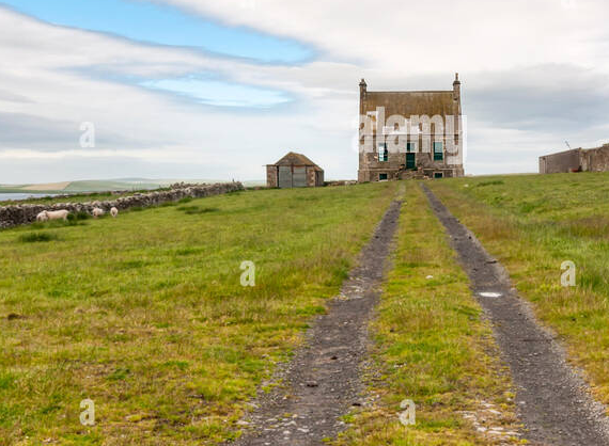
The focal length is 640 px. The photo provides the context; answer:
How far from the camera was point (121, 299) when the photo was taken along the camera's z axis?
52.0 feet

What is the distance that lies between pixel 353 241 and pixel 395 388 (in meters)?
15.7

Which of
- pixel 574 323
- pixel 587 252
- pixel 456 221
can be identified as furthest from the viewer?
pixel 456 221

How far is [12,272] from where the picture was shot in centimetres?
2147

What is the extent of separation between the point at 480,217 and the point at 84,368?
23811 mm

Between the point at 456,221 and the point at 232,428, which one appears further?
the point at 456,221

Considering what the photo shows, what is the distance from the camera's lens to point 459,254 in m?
20.4

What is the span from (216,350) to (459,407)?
4.64 meters

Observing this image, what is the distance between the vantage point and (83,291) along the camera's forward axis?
17.3 metres

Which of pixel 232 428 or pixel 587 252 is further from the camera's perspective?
pixel 587 252

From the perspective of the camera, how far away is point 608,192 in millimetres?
35407

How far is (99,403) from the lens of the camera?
8.82m

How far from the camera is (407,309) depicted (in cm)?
1271

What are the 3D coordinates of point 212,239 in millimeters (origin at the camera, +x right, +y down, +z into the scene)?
(-3681, 650, 28142)

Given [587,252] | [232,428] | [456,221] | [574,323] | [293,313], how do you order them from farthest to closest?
1. [456,221]
2. [587,252]
3. [293,313]
4. [574,323]
5. [232,428]

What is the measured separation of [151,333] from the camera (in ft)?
41.1

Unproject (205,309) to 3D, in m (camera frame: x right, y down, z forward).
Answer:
(-1.97, 1.80, 14.18)

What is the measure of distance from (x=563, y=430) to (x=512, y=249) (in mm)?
13340

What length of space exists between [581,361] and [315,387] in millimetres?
3974

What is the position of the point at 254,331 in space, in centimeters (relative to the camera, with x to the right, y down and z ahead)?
(-84, 201, 1248)

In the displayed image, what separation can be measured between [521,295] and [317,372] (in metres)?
6.35

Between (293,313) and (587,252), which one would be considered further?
(587,252)

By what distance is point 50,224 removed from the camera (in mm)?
42623
